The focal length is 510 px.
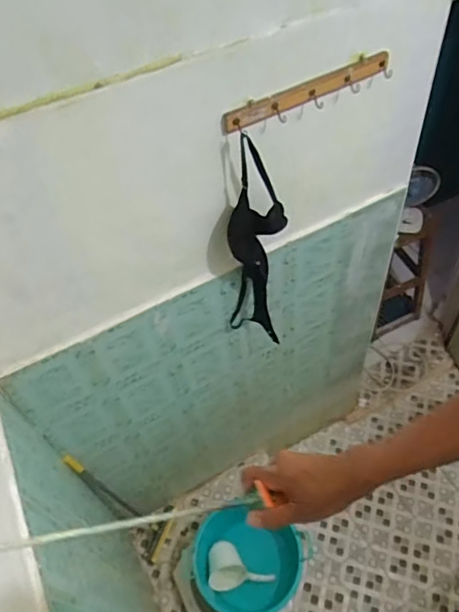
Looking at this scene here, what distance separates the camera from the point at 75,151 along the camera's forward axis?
3.050ft

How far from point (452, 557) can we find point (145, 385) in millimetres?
1677

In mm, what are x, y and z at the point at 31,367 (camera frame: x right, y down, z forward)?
(-473, 146, 1228)

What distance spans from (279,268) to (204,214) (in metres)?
0.354

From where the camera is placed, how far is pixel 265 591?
1.971 m

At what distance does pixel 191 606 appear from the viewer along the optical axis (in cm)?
193.1

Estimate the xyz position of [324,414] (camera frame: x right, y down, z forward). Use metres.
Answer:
(0.479, 0.547, 2.577)

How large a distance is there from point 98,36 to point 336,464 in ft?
3.135

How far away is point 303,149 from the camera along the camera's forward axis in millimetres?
1245

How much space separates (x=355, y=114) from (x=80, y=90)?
0.672m

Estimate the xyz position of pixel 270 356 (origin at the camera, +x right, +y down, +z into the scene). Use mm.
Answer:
(140, 173, 1746)

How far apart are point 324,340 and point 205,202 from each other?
0.906m

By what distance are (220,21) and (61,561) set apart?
3.829 feet

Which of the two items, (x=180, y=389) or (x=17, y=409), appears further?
(x=180, y=389)

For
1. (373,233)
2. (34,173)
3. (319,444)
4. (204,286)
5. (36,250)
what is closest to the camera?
(34,173)

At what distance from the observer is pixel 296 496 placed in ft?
1.650

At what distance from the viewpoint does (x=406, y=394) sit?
2.662m

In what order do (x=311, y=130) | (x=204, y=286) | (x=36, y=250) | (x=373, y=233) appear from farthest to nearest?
(x=373, y=233), (x=204, y=286), (x=311, y=130), (x=36, y=250)

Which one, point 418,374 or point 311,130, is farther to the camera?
point 418,374

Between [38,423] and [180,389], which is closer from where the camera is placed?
[38,423]

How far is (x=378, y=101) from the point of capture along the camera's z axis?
123.8cm

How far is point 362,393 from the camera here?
2.640 meters

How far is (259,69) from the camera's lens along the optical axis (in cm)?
109.2
